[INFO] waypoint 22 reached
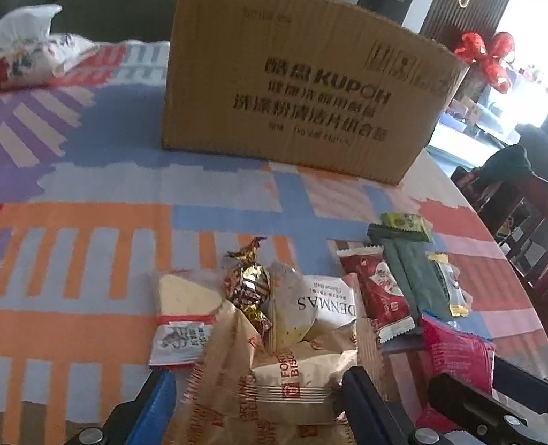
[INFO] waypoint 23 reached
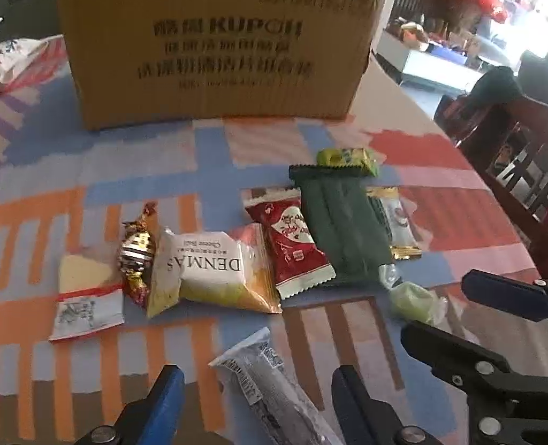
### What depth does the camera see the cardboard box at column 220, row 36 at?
20.6 cm.

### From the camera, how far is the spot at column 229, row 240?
15.6 cm.

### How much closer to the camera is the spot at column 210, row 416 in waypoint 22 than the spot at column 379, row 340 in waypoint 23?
5.3 cm.

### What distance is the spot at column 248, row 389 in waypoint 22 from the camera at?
10.3 cm.

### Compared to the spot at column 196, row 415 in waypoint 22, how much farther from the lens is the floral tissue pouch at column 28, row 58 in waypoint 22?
18.9 cm.

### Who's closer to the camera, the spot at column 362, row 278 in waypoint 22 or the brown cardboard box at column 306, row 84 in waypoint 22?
The spot at column 362, row 278 in waypoint 22.

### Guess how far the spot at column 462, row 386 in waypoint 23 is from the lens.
9.6 cm.

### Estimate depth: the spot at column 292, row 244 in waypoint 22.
21.3 cm.

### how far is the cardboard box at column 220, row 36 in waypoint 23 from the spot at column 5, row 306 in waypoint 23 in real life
22.1 cm.

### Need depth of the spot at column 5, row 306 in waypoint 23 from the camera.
13.8 cm.

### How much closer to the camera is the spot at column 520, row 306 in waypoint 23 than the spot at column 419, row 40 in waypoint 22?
7.4 cm.

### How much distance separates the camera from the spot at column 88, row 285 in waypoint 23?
14.6 cm.

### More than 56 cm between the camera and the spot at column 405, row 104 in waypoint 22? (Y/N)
N.

